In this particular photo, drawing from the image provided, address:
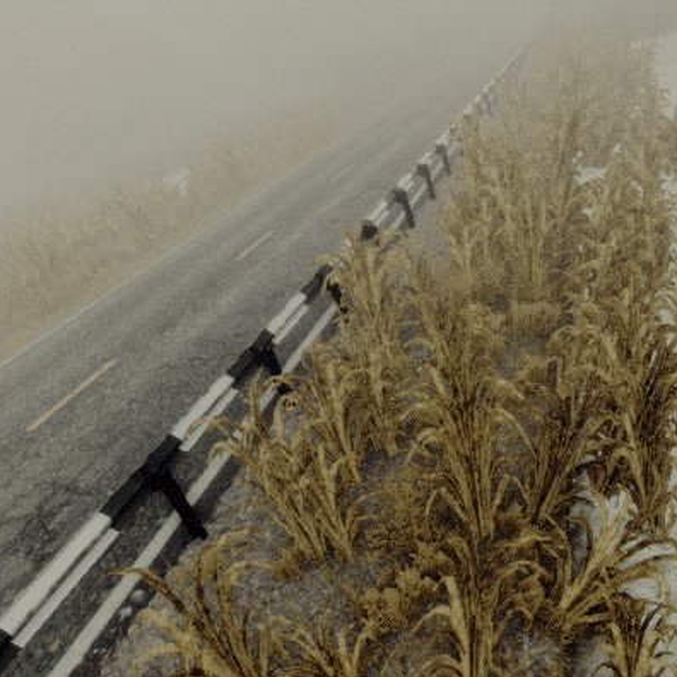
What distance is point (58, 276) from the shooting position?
15.9 meters

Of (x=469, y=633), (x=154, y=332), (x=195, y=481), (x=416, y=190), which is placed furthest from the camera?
(x=416, y=190)

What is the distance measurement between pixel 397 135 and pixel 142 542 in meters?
19.3

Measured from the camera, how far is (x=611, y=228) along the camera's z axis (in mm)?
7025

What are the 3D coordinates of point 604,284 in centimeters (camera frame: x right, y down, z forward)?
(325, -67, 633)

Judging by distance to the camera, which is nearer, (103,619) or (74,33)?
(103,619)

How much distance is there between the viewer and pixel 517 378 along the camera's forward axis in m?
6.02

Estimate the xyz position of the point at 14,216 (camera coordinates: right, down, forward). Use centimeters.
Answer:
(-1518, -592, 2755)

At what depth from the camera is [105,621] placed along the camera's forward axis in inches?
196

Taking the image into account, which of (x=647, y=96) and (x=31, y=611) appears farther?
(x=647, y=96)

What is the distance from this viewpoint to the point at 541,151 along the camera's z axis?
12.5m

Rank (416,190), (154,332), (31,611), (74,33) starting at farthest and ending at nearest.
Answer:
(74,33)
(416,190)
(154,332)
(31,611)

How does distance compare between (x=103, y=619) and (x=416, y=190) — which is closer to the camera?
(x=103, y=619)

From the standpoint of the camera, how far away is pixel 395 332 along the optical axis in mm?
6984

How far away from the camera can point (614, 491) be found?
4485 mm

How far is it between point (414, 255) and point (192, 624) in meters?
8.14

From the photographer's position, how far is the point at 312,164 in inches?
858

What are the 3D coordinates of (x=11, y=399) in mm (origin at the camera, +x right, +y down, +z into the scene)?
(-5354, 965, 9776)

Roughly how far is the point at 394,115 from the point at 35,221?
17051 millimetres
